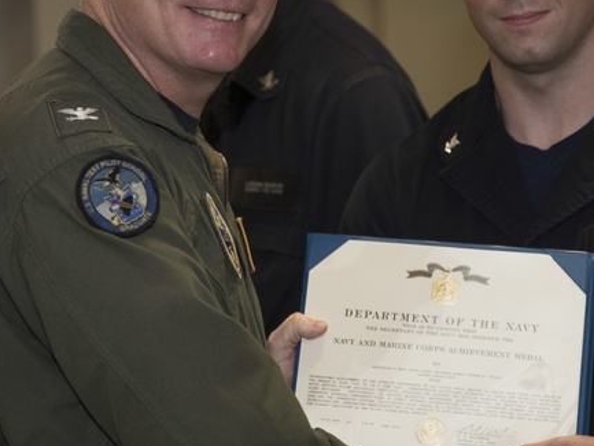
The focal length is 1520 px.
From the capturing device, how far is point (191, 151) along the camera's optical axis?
2.01 metres

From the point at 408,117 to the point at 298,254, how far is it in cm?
34

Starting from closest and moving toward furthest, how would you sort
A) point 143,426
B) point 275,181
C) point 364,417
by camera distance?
point 143,426 → point 364,417 → point 275,181

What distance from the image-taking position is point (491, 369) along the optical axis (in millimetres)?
2273

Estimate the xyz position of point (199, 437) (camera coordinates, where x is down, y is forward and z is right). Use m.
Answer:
(0.24, 1.75, -0.11)

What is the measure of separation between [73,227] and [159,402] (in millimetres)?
223

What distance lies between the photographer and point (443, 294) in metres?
2.31

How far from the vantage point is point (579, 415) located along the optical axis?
7.25ft

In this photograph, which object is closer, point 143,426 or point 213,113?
point 143,426

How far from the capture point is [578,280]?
2.23 meters

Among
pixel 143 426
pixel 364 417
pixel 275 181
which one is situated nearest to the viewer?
pixel 143 426

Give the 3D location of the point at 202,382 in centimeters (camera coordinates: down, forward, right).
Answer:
(18, 176, -11)

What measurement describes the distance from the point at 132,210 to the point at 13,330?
21 centimetres

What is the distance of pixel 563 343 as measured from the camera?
2237 mm

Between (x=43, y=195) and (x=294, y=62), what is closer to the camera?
(x=43, y=195)

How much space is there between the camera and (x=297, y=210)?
9.53ft

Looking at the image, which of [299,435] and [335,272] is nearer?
[299,435]

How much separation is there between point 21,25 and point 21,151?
4384 millimetres

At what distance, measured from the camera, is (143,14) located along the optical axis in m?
1.95

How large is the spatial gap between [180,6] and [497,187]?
0.70m

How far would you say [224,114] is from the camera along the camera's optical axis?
3.03m

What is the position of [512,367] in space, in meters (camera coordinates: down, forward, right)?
(0.22, 2.26, 0.32)

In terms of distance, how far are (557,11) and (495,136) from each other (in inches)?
9.3
